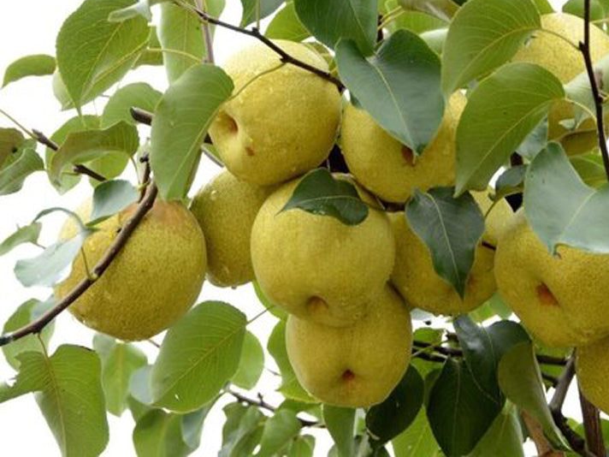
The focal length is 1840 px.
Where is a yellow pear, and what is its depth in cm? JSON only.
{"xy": [320, 259], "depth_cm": 101.3}
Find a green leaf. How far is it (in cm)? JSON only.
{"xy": [186, 127], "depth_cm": 101.4}
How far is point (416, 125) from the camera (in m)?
0.978
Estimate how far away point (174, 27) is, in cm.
119.1
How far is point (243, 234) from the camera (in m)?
1.098
